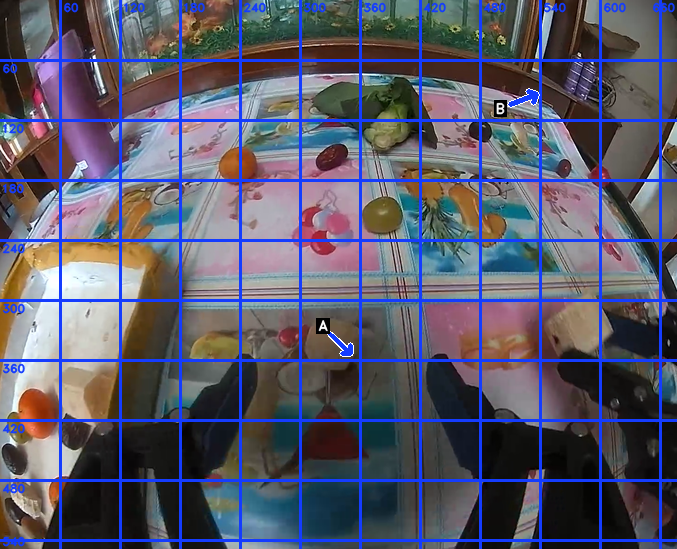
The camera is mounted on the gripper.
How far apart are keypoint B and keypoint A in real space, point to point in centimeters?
136.0cm
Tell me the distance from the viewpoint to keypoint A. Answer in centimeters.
12.3cm
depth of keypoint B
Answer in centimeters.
81.2cm
